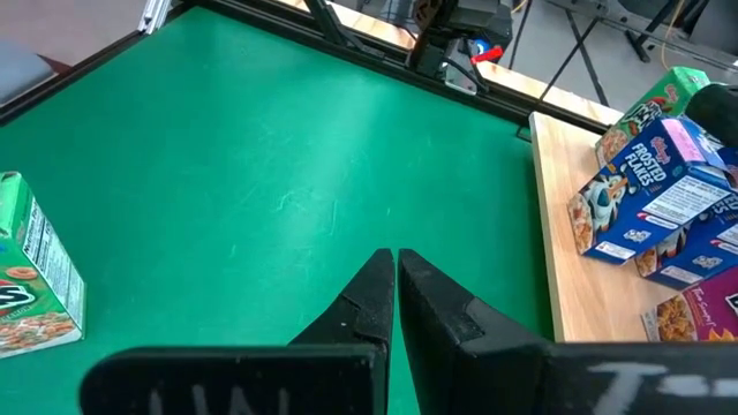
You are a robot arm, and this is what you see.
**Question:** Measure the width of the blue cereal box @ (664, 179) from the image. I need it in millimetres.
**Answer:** approx. 80 mm

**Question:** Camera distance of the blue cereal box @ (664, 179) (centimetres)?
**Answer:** approx. 28.8 cm

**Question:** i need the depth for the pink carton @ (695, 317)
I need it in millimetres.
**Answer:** approx. 279 mm

